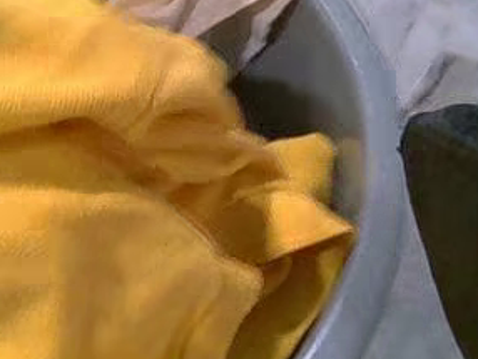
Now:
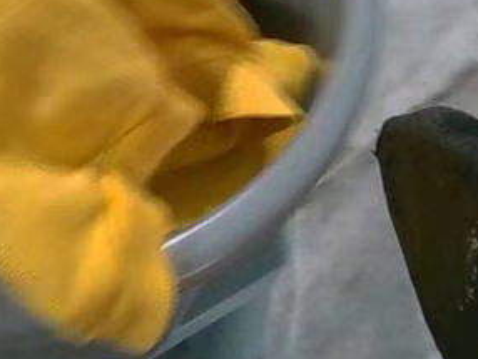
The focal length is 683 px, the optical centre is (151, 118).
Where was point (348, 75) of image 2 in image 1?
[381, 165]
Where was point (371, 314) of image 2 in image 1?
[418, 336]
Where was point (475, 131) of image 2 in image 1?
on the gripper
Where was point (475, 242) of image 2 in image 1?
on the gripper
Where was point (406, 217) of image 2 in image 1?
on the gripper
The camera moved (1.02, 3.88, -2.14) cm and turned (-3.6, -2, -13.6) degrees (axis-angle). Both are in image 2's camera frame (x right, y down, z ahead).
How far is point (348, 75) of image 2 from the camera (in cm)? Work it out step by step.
In image 1: (381, 165)
Lens distortion: small
Corrected for the turn = (381, 165) rotated by (3.6, 2, 13.6) degrees = (394, 179)
Disparity in y = 179 − 75 = 104 px
Pixels from centre = 179 − 118 = 61 px
Depth = (focal length × move down − pixels from centre × move ahead) / disparity = (683 × 3.88 − 61 × (-2.14)) / 104 = (2650.04 − (-130.54)) / 104 = 2780.58 / 104 = 26.7 cm
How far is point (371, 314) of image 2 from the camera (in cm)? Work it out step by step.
In image 1: (418, 336)
Lens distortion: small
Corrected for the turn = (418, 336) rotated by (3.6, 2, 13.6) degrees = (386, 351)
Disparity in y = 351 − 314 = 37 px
Pixels from centre = 351 − 118 = 233 px
Depth = (focal length × move down − pixels from centre × move ahead) / disparity = (683 × 3.88 − 233 × (-2.14)) / 37 = (2650.04 − (-498.62)) / 37 = 3148.66 / 37 = 85.1 cm
